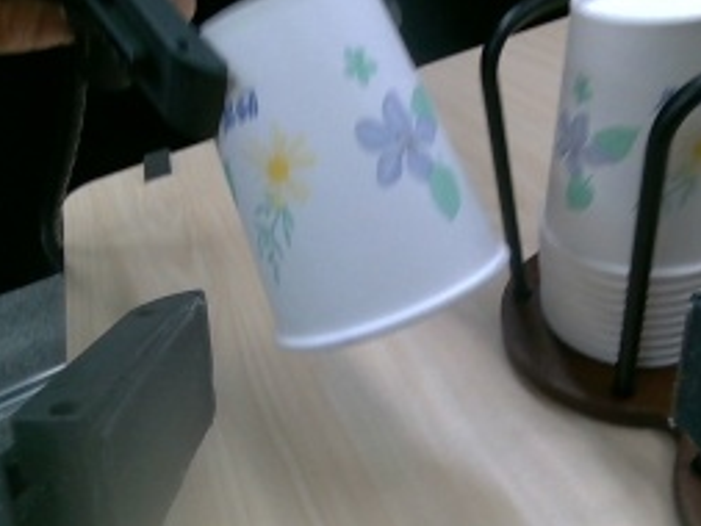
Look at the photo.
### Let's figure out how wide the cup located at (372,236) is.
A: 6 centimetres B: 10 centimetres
A

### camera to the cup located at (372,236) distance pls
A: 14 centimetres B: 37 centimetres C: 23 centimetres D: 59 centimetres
A

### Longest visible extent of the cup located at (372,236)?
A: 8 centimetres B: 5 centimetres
A

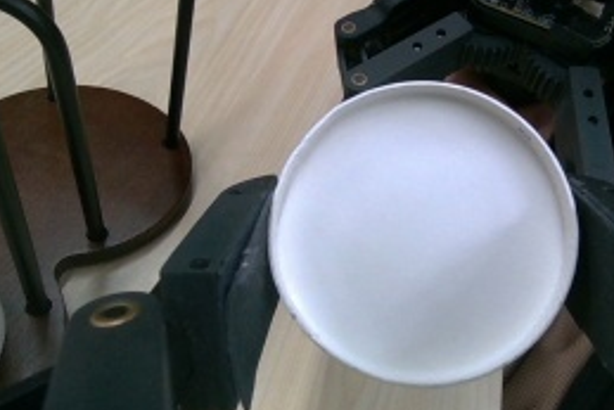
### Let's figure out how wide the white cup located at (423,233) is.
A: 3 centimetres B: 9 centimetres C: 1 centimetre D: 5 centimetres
D

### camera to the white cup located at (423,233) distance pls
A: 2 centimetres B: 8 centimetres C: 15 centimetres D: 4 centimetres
B

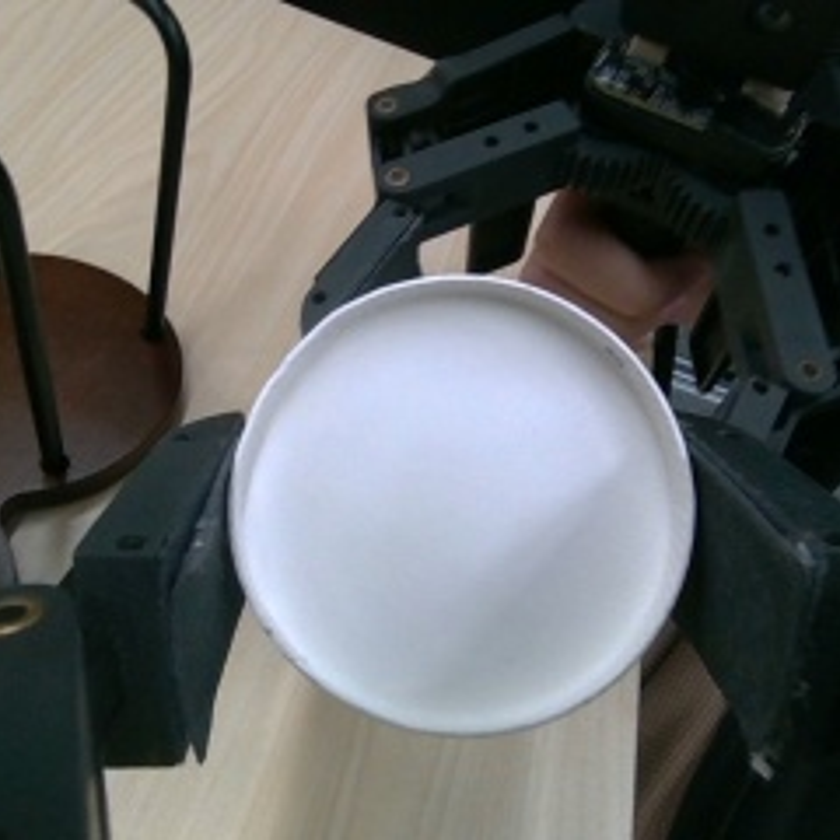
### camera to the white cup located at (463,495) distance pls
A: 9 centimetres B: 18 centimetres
A

